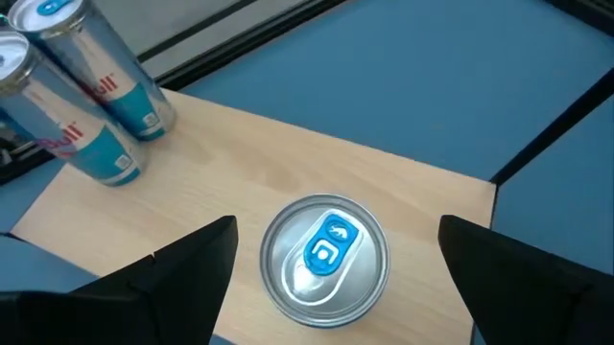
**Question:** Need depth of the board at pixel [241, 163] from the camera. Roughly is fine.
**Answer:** 32 cm

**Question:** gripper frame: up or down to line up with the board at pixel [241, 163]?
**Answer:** Down

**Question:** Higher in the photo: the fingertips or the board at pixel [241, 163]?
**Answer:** The board at pixel [241, 163]

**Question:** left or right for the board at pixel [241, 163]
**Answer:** Left

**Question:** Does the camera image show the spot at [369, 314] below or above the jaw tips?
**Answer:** Below

